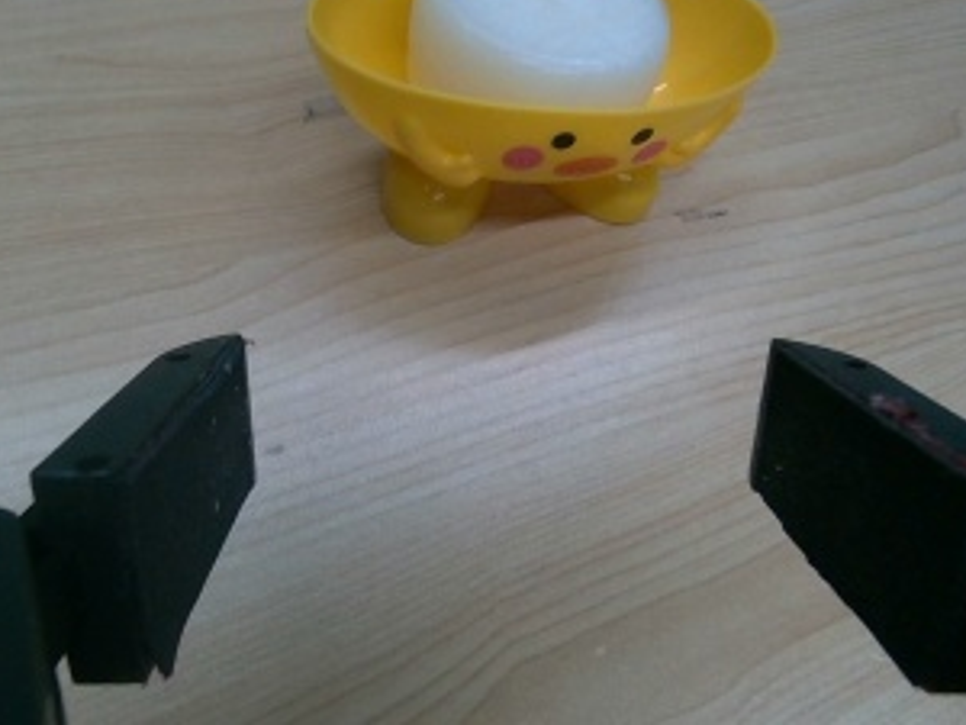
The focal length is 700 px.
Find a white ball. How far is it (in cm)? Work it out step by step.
Pixel: (542, 24)
Opposite edges: (410, 30), (668, 30)
Size in the image = 668 − 410 = 258 px
Actual size ≈ 6.3 cm
Depth = focal length × actual size / size in the image = 700 × 6.3 / 258 = 17.1 cm
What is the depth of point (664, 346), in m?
0.199
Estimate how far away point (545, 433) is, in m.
0.179
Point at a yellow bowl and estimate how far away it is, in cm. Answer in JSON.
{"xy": [465, 140], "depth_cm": 16.4}
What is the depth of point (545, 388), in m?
0.186
